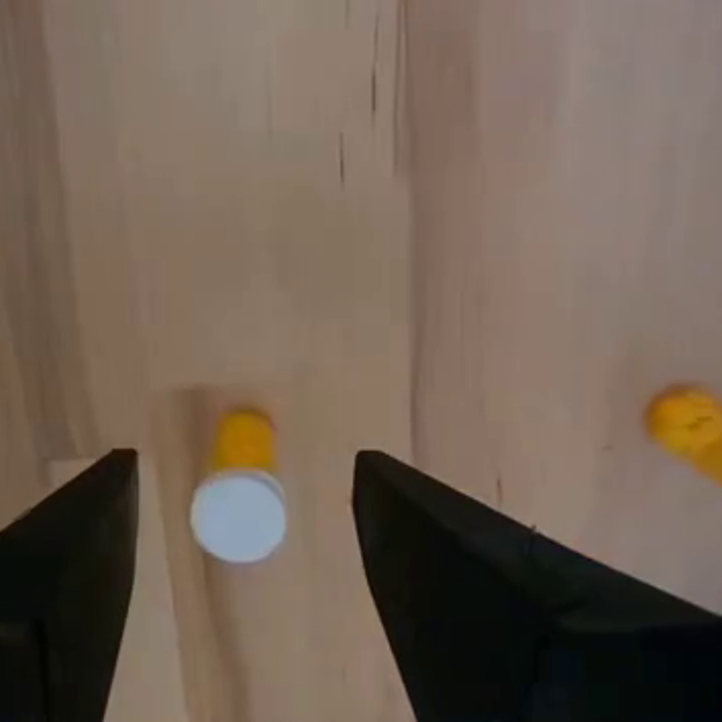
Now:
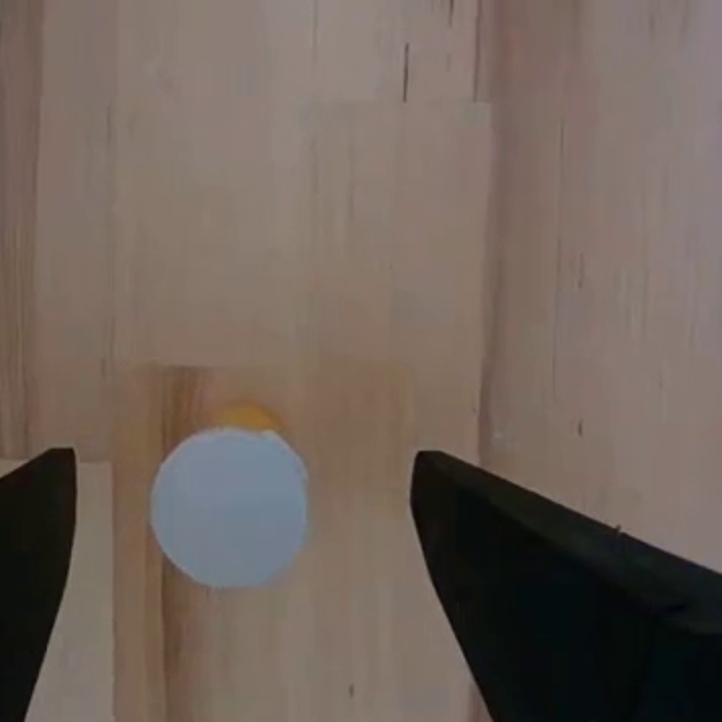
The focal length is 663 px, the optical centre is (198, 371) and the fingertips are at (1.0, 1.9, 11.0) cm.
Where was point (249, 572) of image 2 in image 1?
[257, 550]
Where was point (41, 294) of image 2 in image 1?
[87, 342]
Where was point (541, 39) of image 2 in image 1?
[444, 125]
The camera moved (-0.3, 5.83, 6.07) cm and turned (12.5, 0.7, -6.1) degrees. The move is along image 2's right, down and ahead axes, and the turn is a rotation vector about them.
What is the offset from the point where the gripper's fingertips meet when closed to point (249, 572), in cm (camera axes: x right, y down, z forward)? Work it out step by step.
In image 1: (257, 550)
Lens distortion: small
With the camera's turn undone = (257, 550) rotated by (-12.5, -0.7, 6.1) degrees = (225, 723)
Parallax in y = 723 - 572 = 151 px
Pixels from centre = 723 - 371 = 352 px
Depth = (focal length * move down - pixels from centre * move ahead) / parallax = (663 * 5.83 - 352 * 6.07) / 151 = (3865.29 - 2136.64) / 151 = 1728.65 / 151 = 11.4 cm
Right of the camera = (x - centre x) * depth / focal length = (249 - 198) * 11.4 / 663 = 0.9 cm
Down from the camera = (y - centre y) * depth / focal length = (572 - 371) * 11.4 / 663 = 3.5 cm
Offset = (right, down, depth) - fingertips = (0.9, 3.5, 11.4) - (1.0, 1.9, 11.0) = (-0.1, 1.6, 0.4) cm
Between the fingers? maybe
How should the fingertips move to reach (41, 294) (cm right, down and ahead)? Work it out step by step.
In image 1: (87, 342)
Lens distortion: small
With the camera's turn undone = (87, 342) rotated by (-12.5, -0.7, 6.1) degrees = (73, 475)
Parallax in y = 475 - 294 = 181 px
Pixels from centre = 475 - 371 = 104 px
Depth = (focal length * move down - pixels from centre * move ahead) / parallax = (663 * 5.83 - 104 * 6.07) / 181 = (3865.29 - 631.28) / 181 = 3234.01 / 181 = 17.9 cm
Right of the camera = (x - centre x) * depth / focal length = (41 - 198) * 17.9 / 663 = -4.2 cm
Down from the camera = (y - centre y) * depth / focal length = (294 - 371) * 17.9 / 663 = -2.1 cm
Offset = (right, down, depth) - fingertips = (-4.2, -2.1, 17.9) - (1.0, 1.9, 11.0) = (-5.2, -4.0, 6.9) cm
Between the fingers? no
